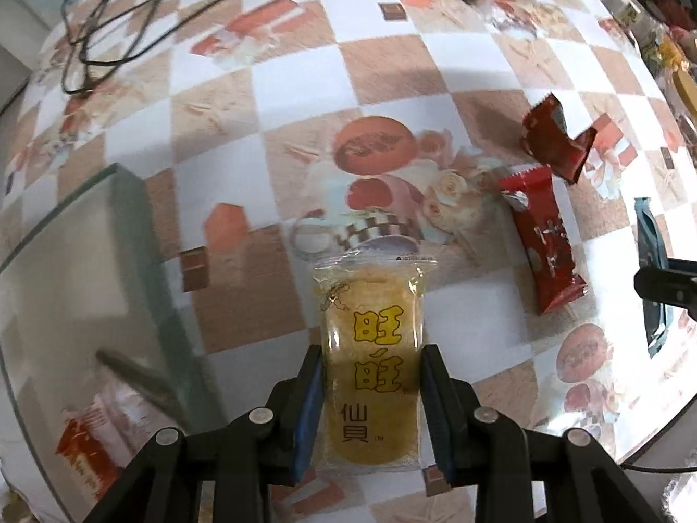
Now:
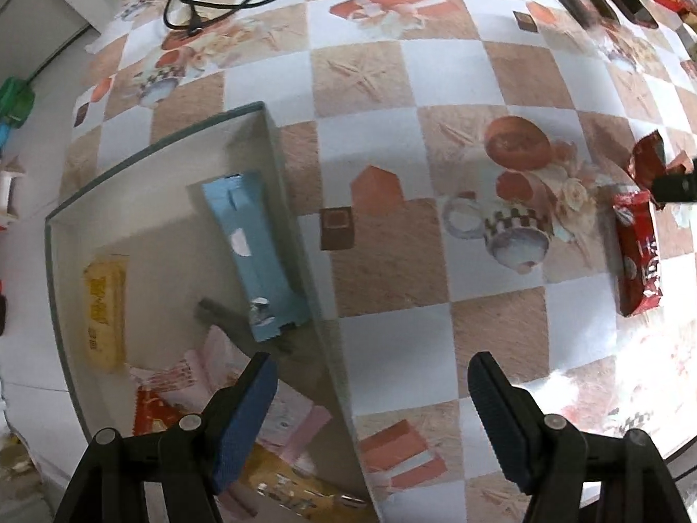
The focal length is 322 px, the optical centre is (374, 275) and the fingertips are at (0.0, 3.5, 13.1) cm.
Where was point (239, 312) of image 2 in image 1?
[129, 356]
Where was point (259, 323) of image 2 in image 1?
[144, 364]
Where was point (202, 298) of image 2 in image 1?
[103, 344]
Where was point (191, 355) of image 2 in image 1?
[98, 397]
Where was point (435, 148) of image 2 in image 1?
[279, 171]
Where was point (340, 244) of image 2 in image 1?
[198, 284]
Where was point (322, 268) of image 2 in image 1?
[186, 309]
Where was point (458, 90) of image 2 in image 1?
[307, 104]
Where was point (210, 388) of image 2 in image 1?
[114, 425]
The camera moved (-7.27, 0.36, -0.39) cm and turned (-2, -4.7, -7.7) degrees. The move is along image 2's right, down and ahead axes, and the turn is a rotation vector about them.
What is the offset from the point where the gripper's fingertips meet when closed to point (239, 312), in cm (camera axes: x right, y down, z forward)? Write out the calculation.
Match in image 1: (129, 356)
Lens distortion: too large to triangulate
Estimated depth ≈ 18.4 cm
Right of the camera ≈ -8.3 cm
Down from the camera ≈ 2.3 cm
From the fingertips = (right, down, depth) - fingertips = (-8.3, 2.3, 18.4) - (0.0, 3.5, 13.1) = (-8.3, -1.2, 5.3) cm
If I closed now, would that point be between the fingertips? no
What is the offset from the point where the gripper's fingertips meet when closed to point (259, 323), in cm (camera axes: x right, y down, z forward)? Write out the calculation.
Match in image 1: (144, 364)
Lens distortion: too large to triangulate
Estimated depth ≈ 17.8 cm
Right of the camera ≈ -6.7 cm
Down from the camera ≈ 2.8 cm
From the fingertips = (right, down, depth) - fingertips = (-6.7, 2.8, 17.8) - (0.0, 3.5, 13.1) = (-6.7, -0.7, 4.7) cm
If I closed now, would that point be between the fingertips? no
